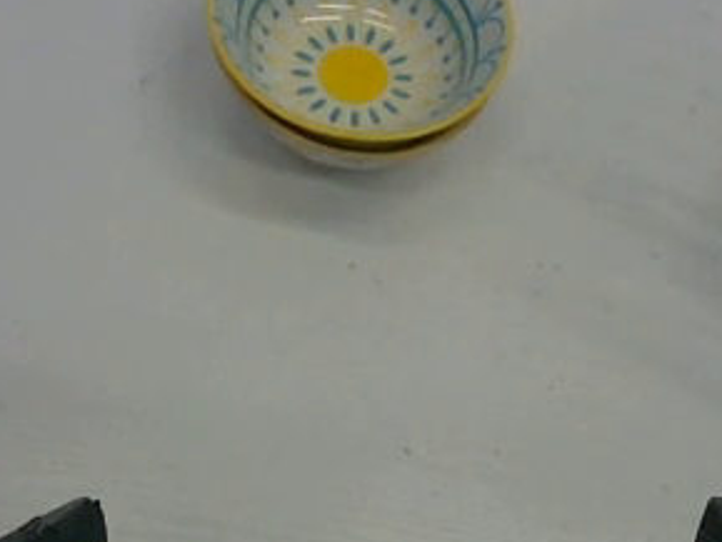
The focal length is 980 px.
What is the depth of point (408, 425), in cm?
40.9
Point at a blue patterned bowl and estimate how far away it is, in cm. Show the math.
Position in the image: (358, 13)
Endpoints: (208, 18), (510, 18)
Size in pixels = 510 - 208 = 302 px
True size ≈ 12.3 cm
Distance from the camera = focal length * true size / size in pixels = 980 * 12.3 / 302 = 39.9 cm
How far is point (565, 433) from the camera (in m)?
0.426
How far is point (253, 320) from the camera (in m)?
0.407
